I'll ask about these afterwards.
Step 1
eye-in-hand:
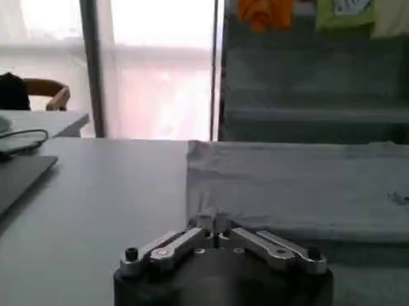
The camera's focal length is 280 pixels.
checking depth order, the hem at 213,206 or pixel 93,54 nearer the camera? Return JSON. {"value": "hem at 213,206"}
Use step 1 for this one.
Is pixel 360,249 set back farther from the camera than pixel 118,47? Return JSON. {"value": false}
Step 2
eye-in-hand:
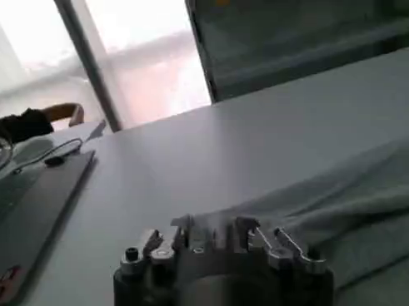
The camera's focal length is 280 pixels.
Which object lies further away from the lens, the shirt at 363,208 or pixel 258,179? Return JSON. {"value": "pixel 258,179"}
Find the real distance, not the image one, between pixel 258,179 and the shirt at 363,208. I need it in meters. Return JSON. {"value_m": 0.12}
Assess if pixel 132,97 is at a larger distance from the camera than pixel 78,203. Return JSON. {"value": true}
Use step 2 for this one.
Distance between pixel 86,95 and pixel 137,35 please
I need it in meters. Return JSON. {"value_m": 0.52}
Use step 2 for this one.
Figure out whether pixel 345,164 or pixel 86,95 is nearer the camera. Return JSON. {"value": "pixel 345,164"}
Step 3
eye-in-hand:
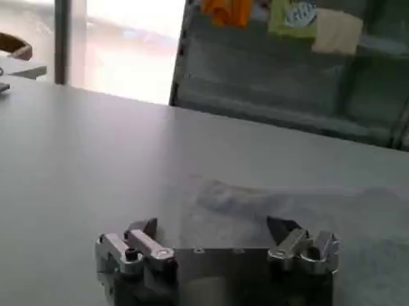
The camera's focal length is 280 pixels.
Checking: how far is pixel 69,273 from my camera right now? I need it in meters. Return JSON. {"value_m": 0.16}
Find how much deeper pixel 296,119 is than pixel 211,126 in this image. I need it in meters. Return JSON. {"value_m": 0.66}
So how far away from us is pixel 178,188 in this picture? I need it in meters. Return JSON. {"value_m": 0.28}
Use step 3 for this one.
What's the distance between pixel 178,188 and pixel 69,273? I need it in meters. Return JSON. {"value_m": 0.14}
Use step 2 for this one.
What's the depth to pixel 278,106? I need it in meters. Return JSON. {"value_m": 0.53}
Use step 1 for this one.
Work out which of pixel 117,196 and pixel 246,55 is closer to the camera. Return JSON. {"value": "pixel 117,196"}
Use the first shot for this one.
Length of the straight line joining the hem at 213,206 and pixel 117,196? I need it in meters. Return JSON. {"value_m": 0.11}
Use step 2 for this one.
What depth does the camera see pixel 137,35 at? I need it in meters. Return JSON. {"value_m": 1.59}
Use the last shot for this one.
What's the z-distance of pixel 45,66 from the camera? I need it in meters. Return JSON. {"value_m": 0.72}
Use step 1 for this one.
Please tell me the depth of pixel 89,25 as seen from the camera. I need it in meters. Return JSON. {"value_m": 1.46}
